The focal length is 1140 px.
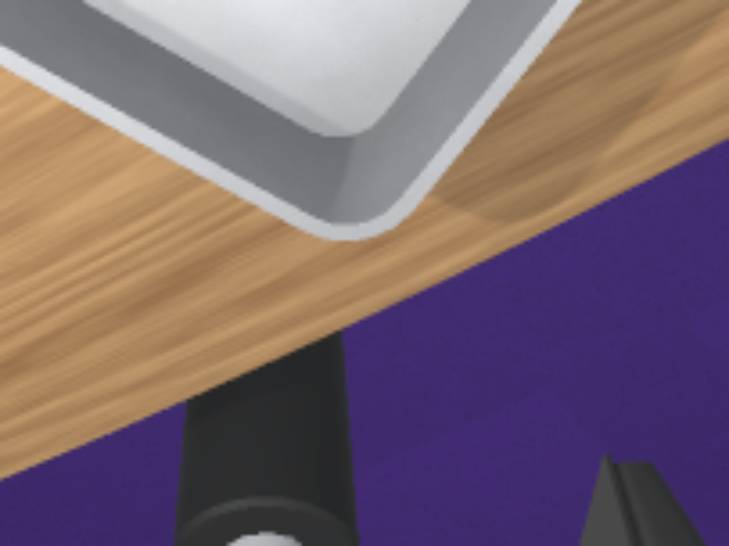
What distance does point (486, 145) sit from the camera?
43.7cm

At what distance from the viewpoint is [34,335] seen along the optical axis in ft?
1.562

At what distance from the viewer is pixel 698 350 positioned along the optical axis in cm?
143.9

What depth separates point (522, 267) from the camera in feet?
4.398

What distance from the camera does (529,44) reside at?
34.2 cm
